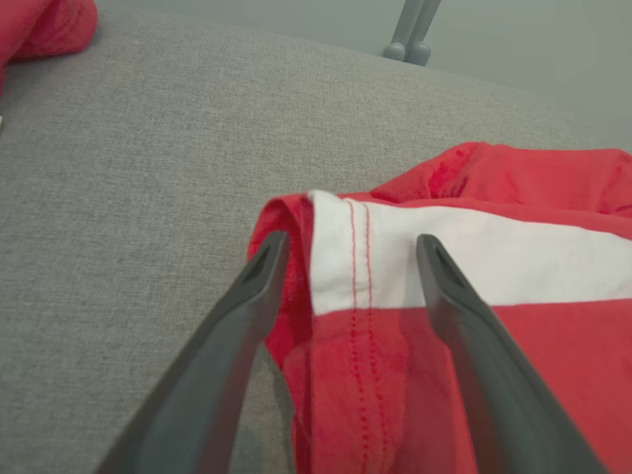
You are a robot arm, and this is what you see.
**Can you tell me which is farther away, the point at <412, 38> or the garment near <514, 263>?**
point at <412, 38>

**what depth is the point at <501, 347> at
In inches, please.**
2.5

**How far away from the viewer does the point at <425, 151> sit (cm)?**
19.9

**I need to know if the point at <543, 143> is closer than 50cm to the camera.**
Yes

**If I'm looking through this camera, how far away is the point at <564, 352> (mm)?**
105

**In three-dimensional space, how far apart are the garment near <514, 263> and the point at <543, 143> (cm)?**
18.6

